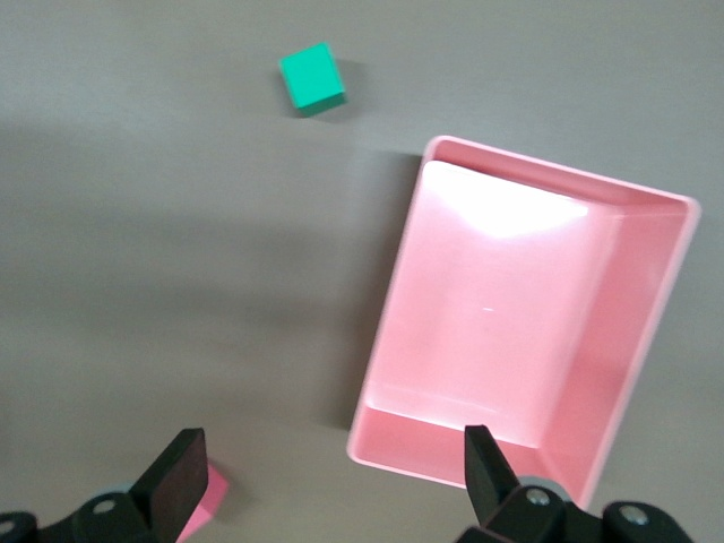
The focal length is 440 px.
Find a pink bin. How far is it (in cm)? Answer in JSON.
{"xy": [453, 447], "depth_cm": 49.0}
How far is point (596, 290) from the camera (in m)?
0.491
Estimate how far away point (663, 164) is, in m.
0.466
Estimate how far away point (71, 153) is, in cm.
49.1
